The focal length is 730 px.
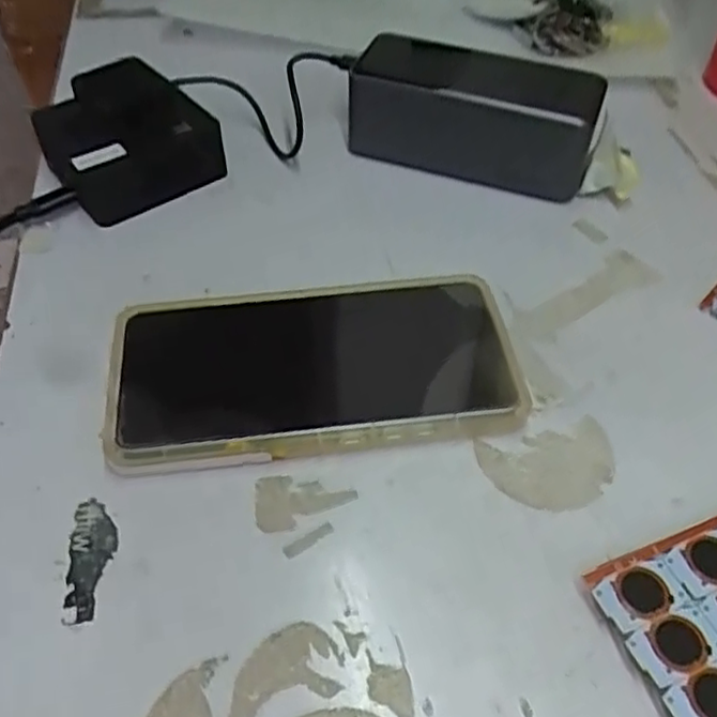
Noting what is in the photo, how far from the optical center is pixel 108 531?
0.265 m

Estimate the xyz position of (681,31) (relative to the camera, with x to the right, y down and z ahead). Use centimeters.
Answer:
(25.4, -25.7, 57.4)

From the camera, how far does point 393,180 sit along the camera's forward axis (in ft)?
1.343

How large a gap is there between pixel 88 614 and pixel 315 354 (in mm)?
148

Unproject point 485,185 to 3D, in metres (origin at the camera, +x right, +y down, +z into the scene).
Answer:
(0.070, -0.096, 0.405)

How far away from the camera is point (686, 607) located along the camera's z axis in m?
0.243

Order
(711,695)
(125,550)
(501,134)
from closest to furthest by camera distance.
(711,695)
(125,550)
(501,134)

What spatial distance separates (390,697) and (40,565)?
128 mm

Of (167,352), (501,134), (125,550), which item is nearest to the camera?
(125,550)

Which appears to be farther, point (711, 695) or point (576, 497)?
point (576, 497)

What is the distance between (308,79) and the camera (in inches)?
16.52

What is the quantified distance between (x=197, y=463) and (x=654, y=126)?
0.338 meters

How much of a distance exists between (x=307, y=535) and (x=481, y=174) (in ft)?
0.755

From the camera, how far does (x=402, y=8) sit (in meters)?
0.624

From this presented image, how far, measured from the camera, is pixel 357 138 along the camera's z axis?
428mm

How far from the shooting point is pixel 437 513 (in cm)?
27.1

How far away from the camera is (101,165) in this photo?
36.4 cm

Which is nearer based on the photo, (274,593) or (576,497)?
(274,593)

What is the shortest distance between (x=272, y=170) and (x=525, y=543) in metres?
0.261

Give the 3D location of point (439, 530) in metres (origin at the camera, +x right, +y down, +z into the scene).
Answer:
(0.030, 0.063, 0.267)

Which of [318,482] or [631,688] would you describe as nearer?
[631,688]

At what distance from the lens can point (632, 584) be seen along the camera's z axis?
0.247 m

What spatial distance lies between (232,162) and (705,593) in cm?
32.1
